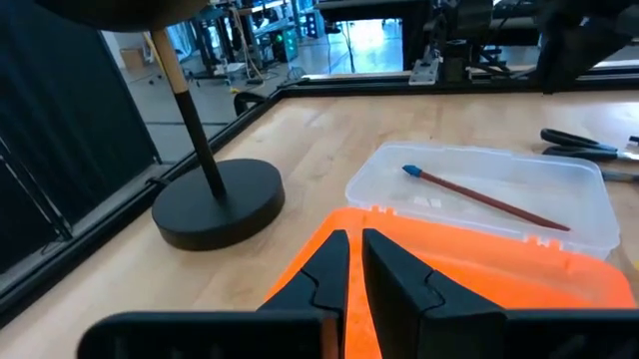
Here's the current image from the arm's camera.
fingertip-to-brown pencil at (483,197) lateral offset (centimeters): right by 15.8
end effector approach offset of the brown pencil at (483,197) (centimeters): 21.6
